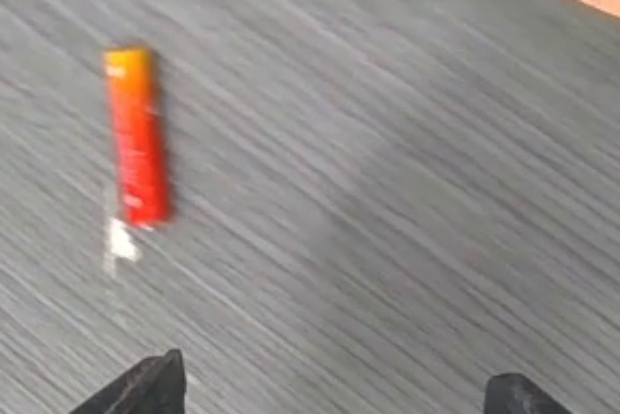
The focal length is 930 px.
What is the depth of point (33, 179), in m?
0.238
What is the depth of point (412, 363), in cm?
21.7
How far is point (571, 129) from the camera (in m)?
0.204
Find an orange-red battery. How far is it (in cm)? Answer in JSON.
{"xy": [131, 56], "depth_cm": 22.0}
